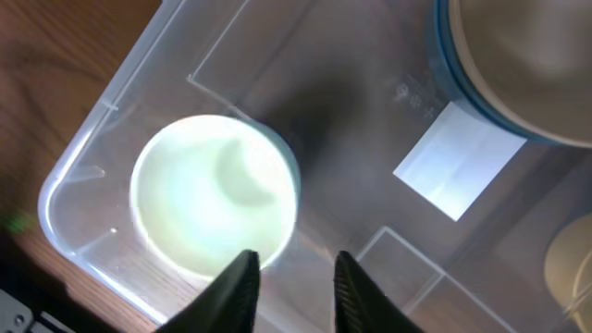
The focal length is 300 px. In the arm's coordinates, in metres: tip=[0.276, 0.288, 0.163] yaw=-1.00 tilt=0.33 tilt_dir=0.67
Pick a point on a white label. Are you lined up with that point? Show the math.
White label: pixel (460, 172)
Going straight down, the gripper lands at: (300, 184)
Error right in the image ~ 0.136 m
Error up in the image ~ 0.012 m
Image right, in the arm's axes = (cos(yaw), sin(yaw)) = (cos(-1.00), sin(-1.00)) = (0.540, -0.841)
Image up, in the arm's axes = (-sin(yaw), cos(yaw)) = (0.841, 0.540)
Move = error right * image right + error up * image up = 0.136 * (0.540, -0.841) + 0.012 * (0.841, 0.540) = (0.084, -0.108) m
Goal = tip + move = (0.276, 0.288) + (0.084, -0.108) = (0.360, 0.180) m
Distance to move = sqrt(0.084**2 + (-0.108)**2) = 0.137 m
Lined up (within 0.02 m)? 0.137 >= 0.02, so no
